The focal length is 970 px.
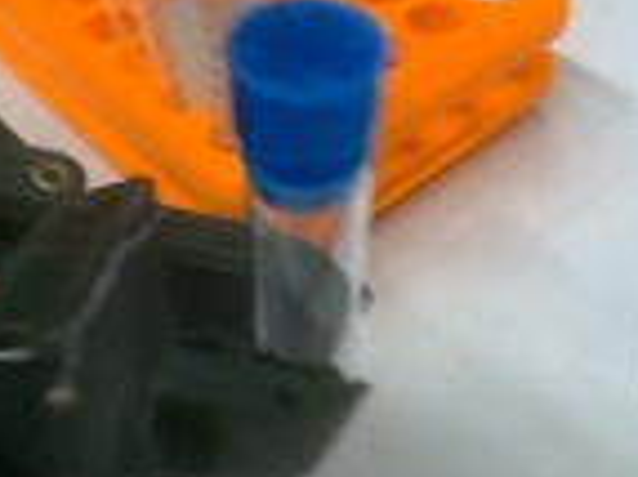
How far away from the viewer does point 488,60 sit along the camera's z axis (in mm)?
259

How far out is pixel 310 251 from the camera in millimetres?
114

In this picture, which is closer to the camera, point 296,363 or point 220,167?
point 296,363

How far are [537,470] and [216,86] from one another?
116mm

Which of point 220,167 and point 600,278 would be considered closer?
point 220,167

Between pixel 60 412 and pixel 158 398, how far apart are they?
0.05 meters

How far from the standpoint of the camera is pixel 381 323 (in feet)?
0.85

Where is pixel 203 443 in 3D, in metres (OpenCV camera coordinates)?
(-0.015, 0.026, 0.126)

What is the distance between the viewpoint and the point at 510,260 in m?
0.27

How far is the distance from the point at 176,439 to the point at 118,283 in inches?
1.80

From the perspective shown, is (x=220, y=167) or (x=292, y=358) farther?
(x=220, y=167)

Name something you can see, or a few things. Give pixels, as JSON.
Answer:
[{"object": "tube", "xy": [301, 171]}]

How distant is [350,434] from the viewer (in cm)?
23.7

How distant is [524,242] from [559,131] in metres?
0.05

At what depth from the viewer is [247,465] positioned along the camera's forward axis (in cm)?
12.9

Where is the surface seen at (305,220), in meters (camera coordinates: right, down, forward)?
(-0.001, -0.002, 0.109)

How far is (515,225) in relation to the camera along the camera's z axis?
0.909 feet

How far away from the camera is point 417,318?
258 mm
